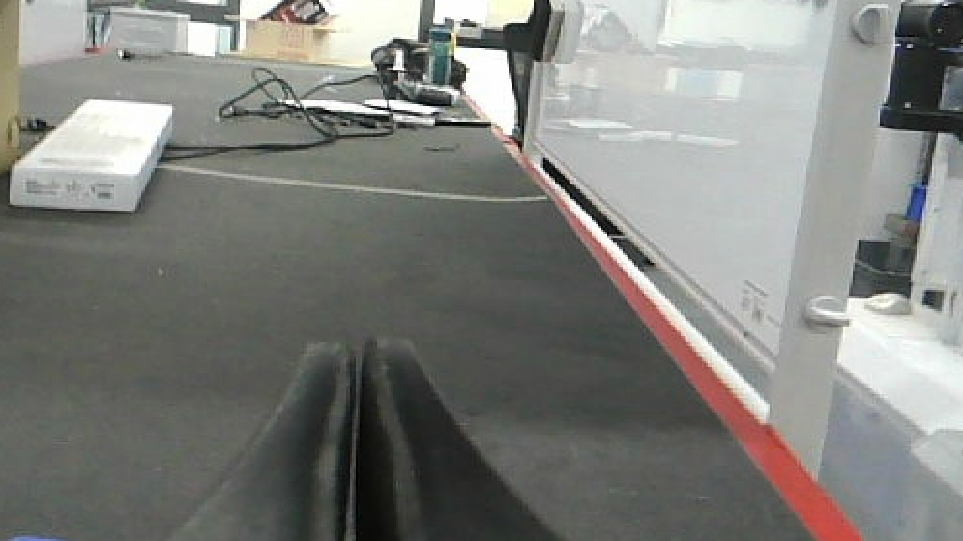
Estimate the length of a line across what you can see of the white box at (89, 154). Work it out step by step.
True size ≈ 15.0 cm
Edges: (29, 152), (156, 157)
Size in pixels = √((156 - 29)² + (157 - 152)²) = 127 px
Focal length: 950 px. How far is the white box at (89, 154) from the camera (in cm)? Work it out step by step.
Distance from the camera = focal length · true size / size in pixels = 950 · 15.0 / 127 = 112.2 cm
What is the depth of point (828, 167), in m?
0.645
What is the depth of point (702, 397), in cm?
71.6
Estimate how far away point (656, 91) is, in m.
1.088
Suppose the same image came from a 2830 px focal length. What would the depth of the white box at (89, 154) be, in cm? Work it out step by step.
Distance from the camera = focal length · true size / size in pixels = 2830 · 15.0 / 127 = 334.3 cm
